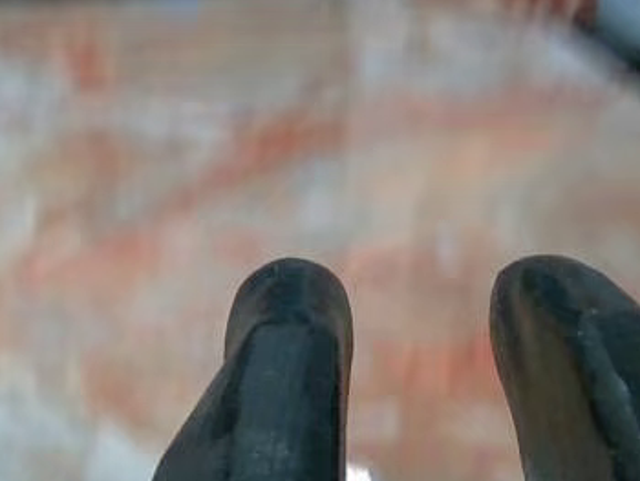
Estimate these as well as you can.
Prompt: How far away from the viewer does pixel x=300, y=434 sit?
Response: About 0.060 meters.

Prompt: If I'm looking through this camera, how far away is pixel x=163, y=286?
Response: About 0.299 meters.

Prompt: What's the camera's distance to pixel x=108, y=134?
Response: About 0.434 meters.

Prompt: What is the distance between the camera and pixel x=394, y=313?
Response: About 0.277 meters.

Prompt: How far from the camera would you say pixel x=66, y=302 is?
Response: About 0.291 meters.

Prompt: I want to know how far pixel x=224, y=130 is from the camera.
Response: About 0.434 meters.

Prompt: Please report the distance between the lens and pixel x=77, y=353.
Response: About 0.263 meters.

